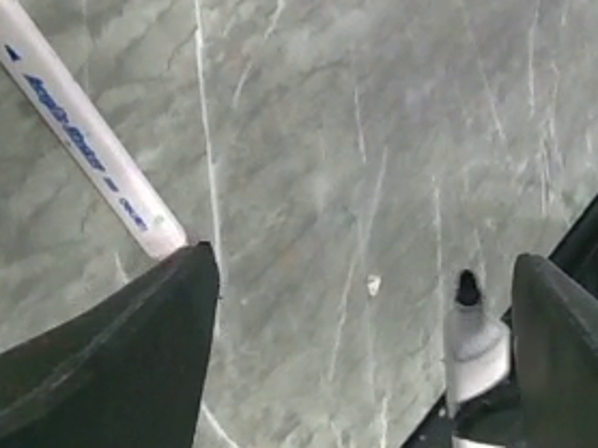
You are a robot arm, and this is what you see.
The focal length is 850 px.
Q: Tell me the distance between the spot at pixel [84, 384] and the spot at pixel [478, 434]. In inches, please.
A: about 3.9 inches
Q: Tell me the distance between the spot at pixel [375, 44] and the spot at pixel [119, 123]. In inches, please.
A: about 4.8 inches
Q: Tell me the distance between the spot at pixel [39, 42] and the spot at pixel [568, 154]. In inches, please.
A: about 12.7 inches
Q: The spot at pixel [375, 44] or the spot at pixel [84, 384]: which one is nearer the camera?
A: the spot at pixel [84, 384]
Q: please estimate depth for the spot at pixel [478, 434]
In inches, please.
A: about 6.6 inches
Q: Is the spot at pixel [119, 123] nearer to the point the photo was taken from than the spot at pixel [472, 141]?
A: yes
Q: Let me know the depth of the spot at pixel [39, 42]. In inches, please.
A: about 8.8 inches
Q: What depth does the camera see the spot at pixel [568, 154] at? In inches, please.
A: about 18.2 inches
